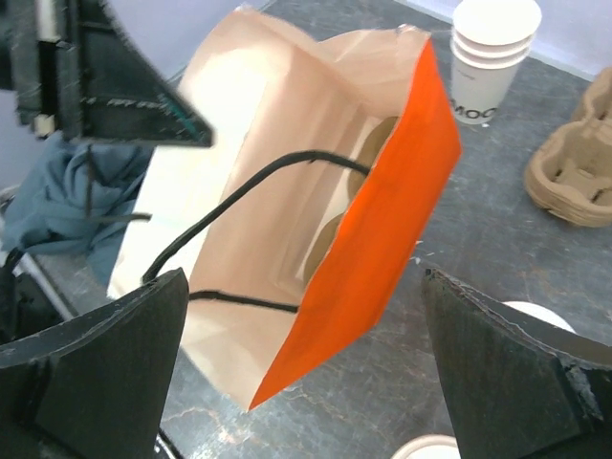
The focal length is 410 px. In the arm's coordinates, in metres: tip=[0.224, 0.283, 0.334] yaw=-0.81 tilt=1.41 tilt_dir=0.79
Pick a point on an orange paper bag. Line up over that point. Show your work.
Orange paper bag: at (308, 246)
Spot straight below the gripper: (354, 400)
Gap right in the picture ≈ -0.041 m
Gap up in the picture ≈ 0.156 m
Picture right, in the arm's axes = (cos(yaw), sin(yaw)) = (cos(-0.81), sin(-0.81)) = (0.689, -0.724)
Picture up, in the arm's axes = (-sin(yaw), cos(yaw)) = (0.724, 0.689)
Move = gap right × picture right + gap up × picture up = -0.041 × (0.689, -0.724) + 0.156 × (0.724, 0.689) = (0.085, 0.137) m
Goal = tip + move = (0.224, 0.283) + (0.085, 0.137) = (0.309, 0.420) m
Distance to move = √(0.085² + 0.137²) = 0.161 m
Lined up before the move (within 0.02 m)? 0.161 ≥ 0.02, so no
